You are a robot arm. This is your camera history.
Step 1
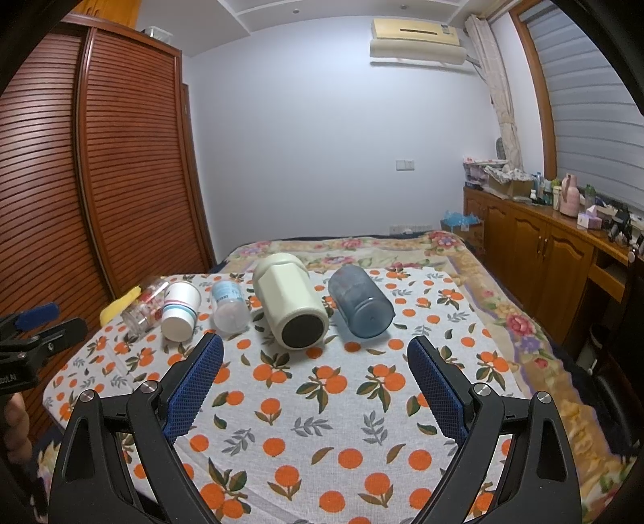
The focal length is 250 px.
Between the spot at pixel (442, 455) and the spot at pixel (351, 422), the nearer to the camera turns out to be the spot at pixel (442, 455).
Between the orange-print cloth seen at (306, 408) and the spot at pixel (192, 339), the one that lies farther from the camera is the spot at pixel (192, 339).
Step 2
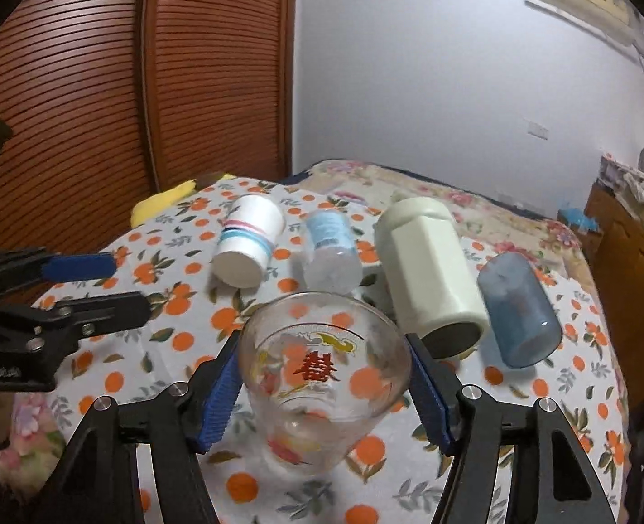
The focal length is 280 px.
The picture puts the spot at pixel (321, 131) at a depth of 217.8 centimeters.
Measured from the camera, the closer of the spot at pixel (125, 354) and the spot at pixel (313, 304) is the spot at pixel (313, 304).
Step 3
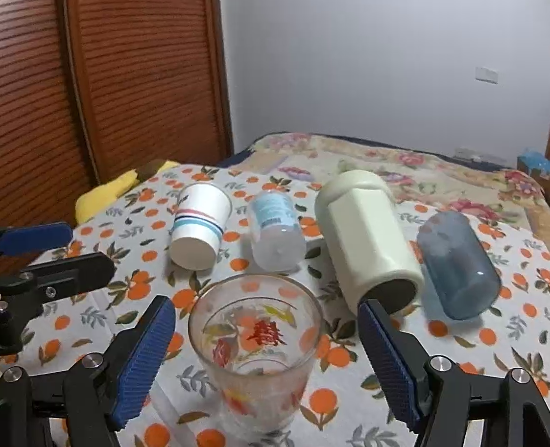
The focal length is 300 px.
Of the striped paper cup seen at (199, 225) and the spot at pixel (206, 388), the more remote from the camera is the striped paper cup seen at (199, 225).
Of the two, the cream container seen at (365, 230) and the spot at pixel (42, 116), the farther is the spot at pixel (42, 116).
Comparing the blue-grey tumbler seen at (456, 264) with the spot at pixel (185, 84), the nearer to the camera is the blue-grey tumbler seen at (456, 264).
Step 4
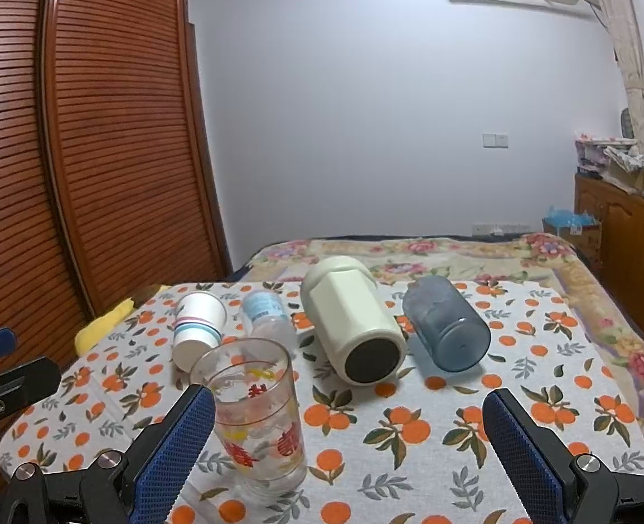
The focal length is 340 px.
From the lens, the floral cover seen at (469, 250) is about 131.5 centimeters away.
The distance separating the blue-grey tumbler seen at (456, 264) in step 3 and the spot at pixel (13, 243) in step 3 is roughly 35.1 centimeters.
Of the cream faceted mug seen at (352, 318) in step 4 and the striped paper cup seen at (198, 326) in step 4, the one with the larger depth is the striped paper cup.
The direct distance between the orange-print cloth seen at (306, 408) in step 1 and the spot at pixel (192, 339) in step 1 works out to 21.5 centimeters.
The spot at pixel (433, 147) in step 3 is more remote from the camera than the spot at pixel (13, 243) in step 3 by 178.9 centimeters.
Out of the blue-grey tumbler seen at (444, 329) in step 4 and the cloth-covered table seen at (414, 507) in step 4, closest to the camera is the cloth-covered table.
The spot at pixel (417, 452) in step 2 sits 15.0 centimeters from the camera.
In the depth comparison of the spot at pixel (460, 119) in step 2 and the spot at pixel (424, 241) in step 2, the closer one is the spot at pixel (424, 241) in step 2.
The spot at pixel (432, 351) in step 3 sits 22.0 centimeters from the camera.
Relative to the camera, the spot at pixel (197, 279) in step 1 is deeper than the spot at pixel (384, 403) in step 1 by 32.0 centimeters.
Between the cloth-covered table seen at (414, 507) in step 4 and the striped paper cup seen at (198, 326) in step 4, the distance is 28.2 centimeters.
